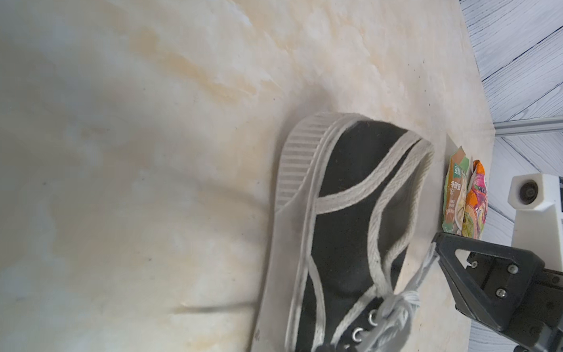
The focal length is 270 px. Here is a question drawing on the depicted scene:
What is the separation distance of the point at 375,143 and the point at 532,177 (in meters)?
0.182

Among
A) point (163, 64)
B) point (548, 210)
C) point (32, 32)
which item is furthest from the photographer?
point (548, 210)

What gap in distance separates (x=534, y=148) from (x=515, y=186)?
0.631m

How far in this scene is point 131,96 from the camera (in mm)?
126

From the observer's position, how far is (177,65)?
13.8cm

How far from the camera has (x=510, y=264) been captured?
0.177 meters

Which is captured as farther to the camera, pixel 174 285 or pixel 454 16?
pixel 454 16

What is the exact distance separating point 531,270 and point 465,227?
0.316 meters

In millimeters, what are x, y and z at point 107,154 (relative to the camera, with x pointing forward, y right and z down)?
(121, -67, -7)

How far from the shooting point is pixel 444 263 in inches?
7.39

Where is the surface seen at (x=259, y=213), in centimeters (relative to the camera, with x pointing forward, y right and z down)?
(16.6, -1.2, 2.3)

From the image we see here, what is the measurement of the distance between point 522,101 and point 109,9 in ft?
2.685

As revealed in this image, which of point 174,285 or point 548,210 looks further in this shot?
point 548,210

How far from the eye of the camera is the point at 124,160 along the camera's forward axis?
124 mm

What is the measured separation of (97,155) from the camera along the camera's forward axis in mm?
119

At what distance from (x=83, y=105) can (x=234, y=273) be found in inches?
3.85

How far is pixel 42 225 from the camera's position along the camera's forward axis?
109 millimetres

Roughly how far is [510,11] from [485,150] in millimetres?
294

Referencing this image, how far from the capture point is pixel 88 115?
11.7 cm

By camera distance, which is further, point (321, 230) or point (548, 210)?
point (548, 210)

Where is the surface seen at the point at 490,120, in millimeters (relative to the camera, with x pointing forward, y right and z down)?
(619, 541, -137)

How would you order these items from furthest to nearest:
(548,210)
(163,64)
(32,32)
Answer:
(548,210)
(163,64)
(32,32)

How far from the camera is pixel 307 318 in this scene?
0.118 meters
